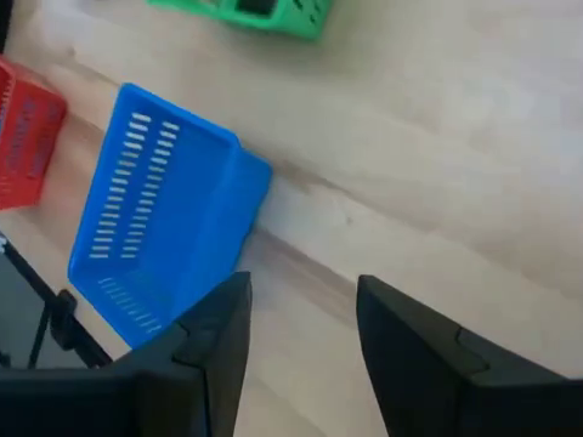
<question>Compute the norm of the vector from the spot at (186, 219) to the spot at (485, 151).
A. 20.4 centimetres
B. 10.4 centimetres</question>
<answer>A</answer>
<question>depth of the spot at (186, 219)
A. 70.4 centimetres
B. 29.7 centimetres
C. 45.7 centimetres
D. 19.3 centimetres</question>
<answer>B</answer>
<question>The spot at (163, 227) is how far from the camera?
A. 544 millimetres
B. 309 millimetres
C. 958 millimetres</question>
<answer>B</answer>
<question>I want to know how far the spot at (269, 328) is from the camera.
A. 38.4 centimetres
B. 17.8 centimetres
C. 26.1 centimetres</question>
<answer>C</answer>
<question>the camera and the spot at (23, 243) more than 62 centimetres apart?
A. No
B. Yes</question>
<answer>A</answer>
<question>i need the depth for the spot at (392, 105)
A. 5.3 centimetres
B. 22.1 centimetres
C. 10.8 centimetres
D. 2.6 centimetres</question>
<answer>B</answer>
